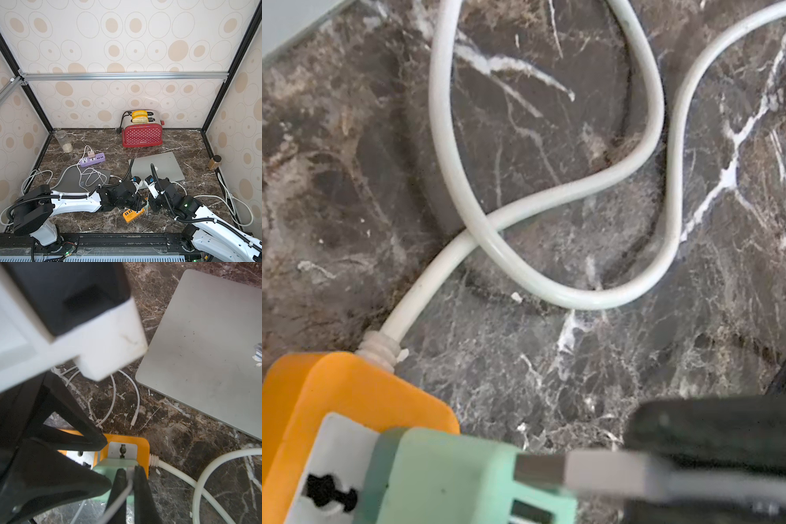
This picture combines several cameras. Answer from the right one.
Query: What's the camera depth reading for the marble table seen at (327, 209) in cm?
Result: 15.8 centimetres
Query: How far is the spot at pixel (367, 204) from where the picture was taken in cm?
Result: 16.8 centimetres
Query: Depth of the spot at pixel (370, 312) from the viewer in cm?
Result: 16.2 centimetres
